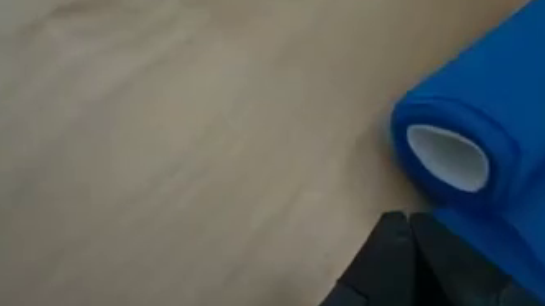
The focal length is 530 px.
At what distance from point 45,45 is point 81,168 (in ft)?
0.096

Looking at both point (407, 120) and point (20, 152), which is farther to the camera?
point (407, 120)

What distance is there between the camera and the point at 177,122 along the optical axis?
127 mm

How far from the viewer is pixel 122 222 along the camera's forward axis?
114 mm

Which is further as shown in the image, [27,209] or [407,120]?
[407,120]

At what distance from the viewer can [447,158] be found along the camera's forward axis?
0.135m

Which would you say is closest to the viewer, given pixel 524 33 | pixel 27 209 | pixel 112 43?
pixel 27 209

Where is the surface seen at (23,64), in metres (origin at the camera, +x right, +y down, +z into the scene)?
(-0.051, -0.018, 0.120)

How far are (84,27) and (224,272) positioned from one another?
64 millimetres

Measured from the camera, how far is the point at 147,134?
12.3 centimetres

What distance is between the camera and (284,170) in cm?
13.2

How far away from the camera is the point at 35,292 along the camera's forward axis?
4.09 inches

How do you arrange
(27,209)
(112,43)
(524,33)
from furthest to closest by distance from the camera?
1. (524,33)
2. (112,43)
3. (27,209)

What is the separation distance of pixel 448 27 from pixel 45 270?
14.1 cm

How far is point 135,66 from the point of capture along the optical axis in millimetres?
129

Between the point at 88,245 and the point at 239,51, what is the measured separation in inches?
2.38

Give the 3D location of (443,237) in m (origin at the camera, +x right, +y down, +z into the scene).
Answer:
(0.028, 0.014, 0.086)

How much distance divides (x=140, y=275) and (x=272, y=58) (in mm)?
65

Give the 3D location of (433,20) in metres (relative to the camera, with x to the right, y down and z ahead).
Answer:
(0.056, -0.046, 0.176)

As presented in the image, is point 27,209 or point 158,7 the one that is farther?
point 158,7

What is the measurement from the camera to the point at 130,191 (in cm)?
11.7

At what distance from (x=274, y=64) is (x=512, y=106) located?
0.064 m

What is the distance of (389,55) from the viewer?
161 millimetres
